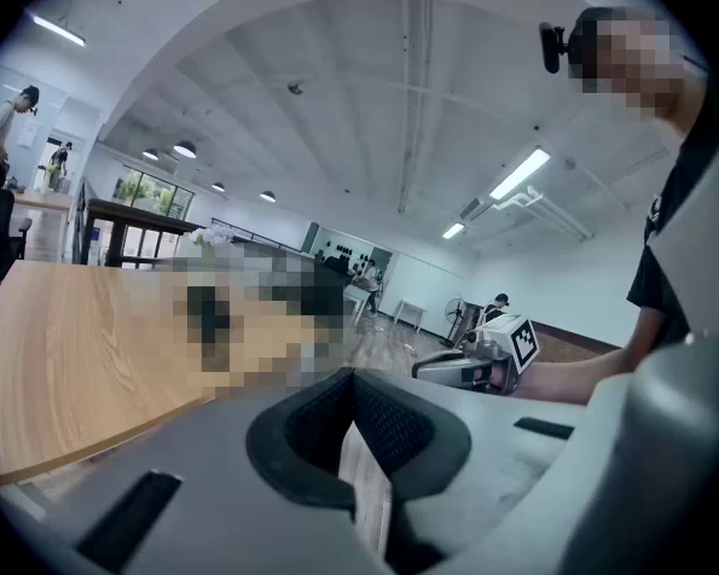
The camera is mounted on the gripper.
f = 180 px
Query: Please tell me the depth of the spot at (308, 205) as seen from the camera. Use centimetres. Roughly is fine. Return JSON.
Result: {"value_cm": 554}
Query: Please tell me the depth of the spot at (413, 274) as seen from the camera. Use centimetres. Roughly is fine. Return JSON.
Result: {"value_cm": 554}
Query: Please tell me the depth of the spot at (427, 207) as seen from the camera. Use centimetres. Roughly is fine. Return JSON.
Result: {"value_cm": 449}
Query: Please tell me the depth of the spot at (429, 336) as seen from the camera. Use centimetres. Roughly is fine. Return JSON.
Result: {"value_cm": 522}
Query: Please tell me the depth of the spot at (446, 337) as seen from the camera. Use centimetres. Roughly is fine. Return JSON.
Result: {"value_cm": 517}
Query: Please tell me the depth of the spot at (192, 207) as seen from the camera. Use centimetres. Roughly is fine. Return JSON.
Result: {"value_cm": 500}
